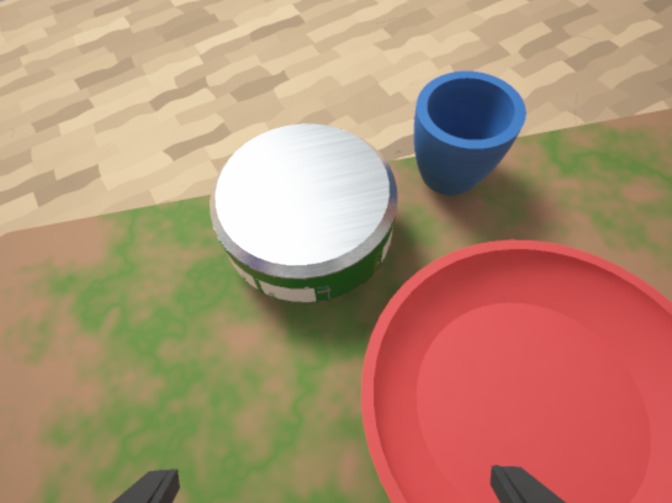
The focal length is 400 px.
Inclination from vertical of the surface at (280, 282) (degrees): 1°
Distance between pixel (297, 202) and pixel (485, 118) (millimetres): 108 millimetres
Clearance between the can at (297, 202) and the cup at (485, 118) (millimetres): 18 millimetres
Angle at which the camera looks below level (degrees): 60°
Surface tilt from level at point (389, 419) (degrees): 40°
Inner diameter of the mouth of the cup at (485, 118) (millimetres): 39 millimetres
